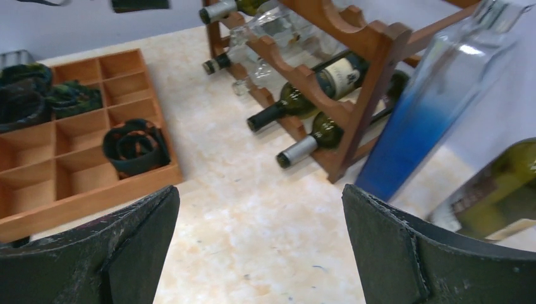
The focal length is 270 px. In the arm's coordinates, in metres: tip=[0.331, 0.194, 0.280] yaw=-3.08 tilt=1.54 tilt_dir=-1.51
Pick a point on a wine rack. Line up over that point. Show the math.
Wine rack: pixel (385, 44)
Where the gripper would land: (252, 296)
Offset right in the image: about 0.120 m
Offset up in the image: about 0.172 m
Image right, in the arm's axes = (cos(yaw), sin(yaw)) = (cos(-3.08), sin(-3.08)) = (-0.998, -0.062)
Image up, in the arm's axes = (-sin(yaw), cos(yaw)) = (0.062, -0.998)
Move = offset right * image right + offset up * image up = 0.120 * (-0.998, -0.062) + 0.172 * (0.062, -0.998) = (-0.109, -0.179) m
Goal = tip + move = (0.331, 0.194) + (-0.109, -0.179) = (0.222, 0.015) m
Length of the move = sqrt((-0.109)^2 + (-0.179)^2) = 0.210 m
Lined up already (within 0.02 m)? 0.210 >= 0.02, so no
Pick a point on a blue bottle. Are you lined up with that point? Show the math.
Blue bottle: pixel (468, 54)
Where the gripper would land: (252, 296)
Offset right in the image: about 0.173 m
Offset up in the image: about 0.133 m
Image right, in the arm's axes = (cos(yaw), sin(yaw)) = (cos(-3.08), sin(-3.08)) = (-0.998, -0.062)
Image up, in the arm's axes = (-sin(yaw), cos(yaw)) = (0.062, -0.998)
Move = offset right * image right + offset up * image up = 0.173 * (-0.998, -0.062) + 0.133 * (0.062, -0.998) = (-0.164, -0.143) m
Goal = tip + move = (0.331, 0.194) + (-0.164, -0.143) = (0.167, 0.051) m
Length of the move = sqrt((-0.164)^2 + (-0.143)^2) = 0.218 m
Lined up (within 0.02 m)? 0.218 >= 0.02, so no
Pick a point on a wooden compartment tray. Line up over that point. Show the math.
Wooden compartment tray: pixel (62, 183)
Where the gripper would land: (252, 296)
Offset right in the image: about -0.297 m
Offset up in the image: about 0.145 m
Image right, in the arm's axes = (cos(yaw), sin(yaw)) = (cos(-3.08), sin(-3.08)) = (-0.998, -0.062)
Image up, in the arm's axes = (-sin(yaw), cos(yaw)) = (0.062, -0.998)
Move = offset right * image right + offset up * image up = -0.297 * (-0.998, -0.062) + 0.145 * (0.062, -0.998) = (0.305, -0.126) m
Goal = tip + move = (0.331, 0.194) + (0.305, -0.126) = (0.636, 0.068) m
Length of the move = sqrt(0.305^2 + (-0.126)^2) = 0.330 m
Lined up already (within 0.02 m)? 0.330 >= 0.02, so no
